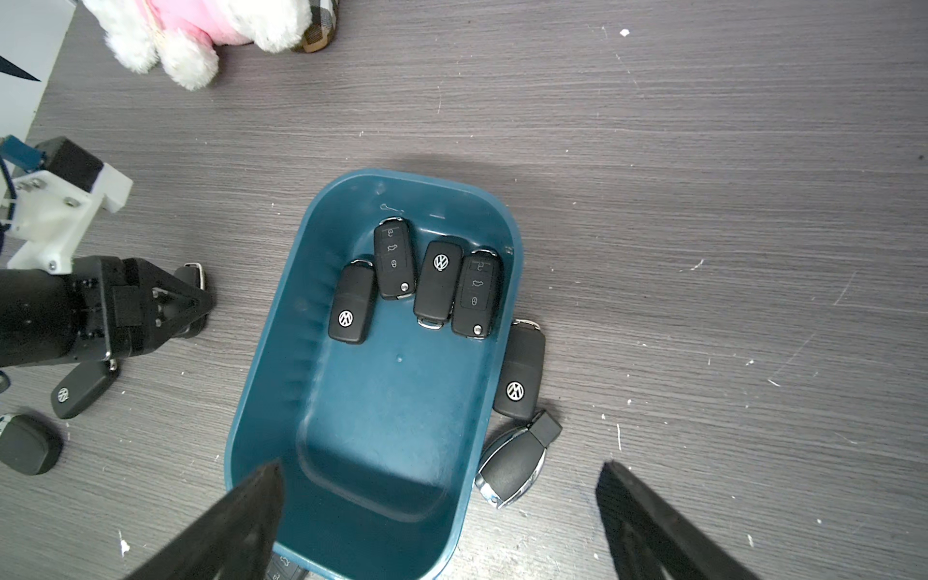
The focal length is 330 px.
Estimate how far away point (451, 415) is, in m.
0.259
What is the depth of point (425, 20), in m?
0.347
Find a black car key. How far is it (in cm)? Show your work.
Location: (391, 234)
Opposite edges: (391, 218), (397, 298)
Span in pixels = √((397 − 391)² + (298 − 218)²) = 80 px
Actual span ≈ 6.4 cm
Distance = focal length × actual span ÷ span in pixels = 330 × 6.4 ÷ 80 = 26.4 cm
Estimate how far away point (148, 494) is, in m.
0.304
